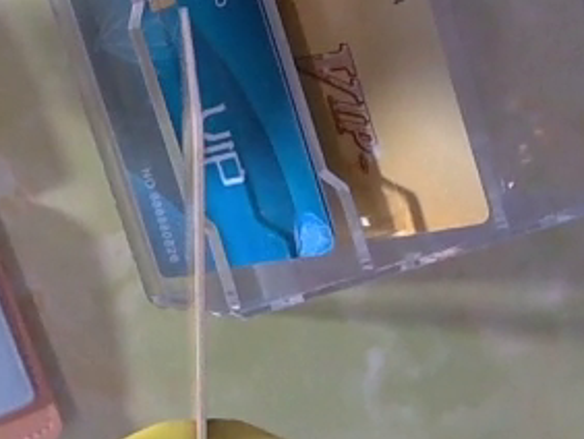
How much extra distance from the camera does the spot at pixel (30, 293) have compared with the spot at pixel (181, 59)?
Answer:
about 3.0 cm
How much extra distance from the camera does the spot at pixel (425, 344) have compared with the spot at pixel (19, 355)?
Answer:
about 4.1 cm
How much extra distance from the camera does the spot at pixel (518, 148) have compared with the spot at pixel (313, 65)?
Answer:
about 5.6 cm
From the camera, how far is the spot at pixel (164, 299)?
Answer:
about 23.7 cm
